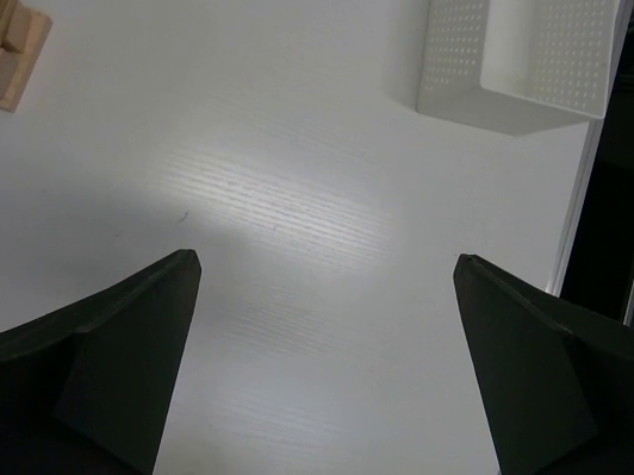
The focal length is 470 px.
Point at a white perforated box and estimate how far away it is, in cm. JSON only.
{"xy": [520, 37], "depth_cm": 47.4}
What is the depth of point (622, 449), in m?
0.064
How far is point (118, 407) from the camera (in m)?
0.092
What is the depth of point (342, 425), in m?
0.412
